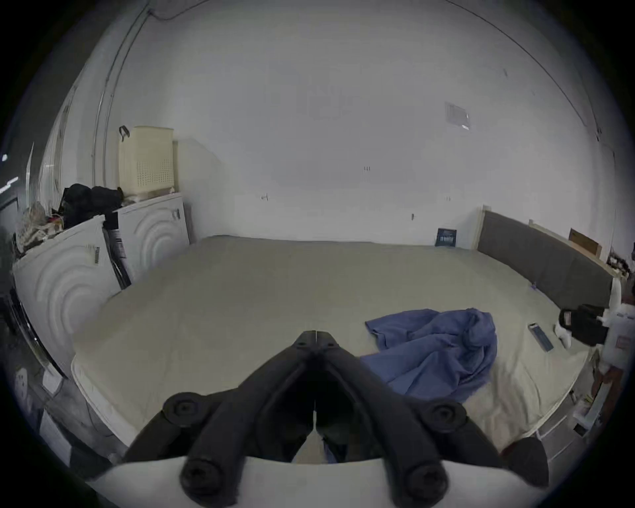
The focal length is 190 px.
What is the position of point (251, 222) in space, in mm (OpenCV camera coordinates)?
(-451, -223, 1214)

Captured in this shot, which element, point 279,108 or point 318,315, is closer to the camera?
point 318,315

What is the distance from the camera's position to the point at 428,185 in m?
1.053

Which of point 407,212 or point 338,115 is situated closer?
point 338,115

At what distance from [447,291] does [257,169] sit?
1.224m

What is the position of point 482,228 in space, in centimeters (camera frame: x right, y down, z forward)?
(121.0, -19.8, 103.0)

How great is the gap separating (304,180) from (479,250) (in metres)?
1.345

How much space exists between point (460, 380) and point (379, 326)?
0.847 feet

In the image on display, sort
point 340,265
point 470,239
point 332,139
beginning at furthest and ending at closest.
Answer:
point 470,239, point 332,139, point 340,265

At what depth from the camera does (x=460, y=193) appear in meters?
1.044

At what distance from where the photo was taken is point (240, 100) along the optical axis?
2.935 ft

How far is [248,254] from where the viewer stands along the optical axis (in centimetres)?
92.5

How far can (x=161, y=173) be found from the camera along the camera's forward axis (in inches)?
35.60

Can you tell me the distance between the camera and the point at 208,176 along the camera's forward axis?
1.106 metres

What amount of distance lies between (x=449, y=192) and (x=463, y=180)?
0.538 feet

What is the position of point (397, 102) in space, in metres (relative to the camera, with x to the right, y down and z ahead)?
(0.504, -0.966, 0.859)

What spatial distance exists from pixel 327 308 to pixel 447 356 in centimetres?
36.1

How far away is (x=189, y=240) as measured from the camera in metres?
1.165

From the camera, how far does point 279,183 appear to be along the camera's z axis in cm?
111.3

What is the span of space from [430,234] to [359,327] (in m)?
1.038

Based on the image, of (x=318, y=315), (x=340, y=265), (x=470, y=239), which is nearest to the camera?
(x=318, y=315)

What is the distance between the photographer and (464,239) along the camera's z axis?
1.163 metres

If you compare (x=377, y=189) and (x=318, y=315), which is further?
(x=377, y=189)
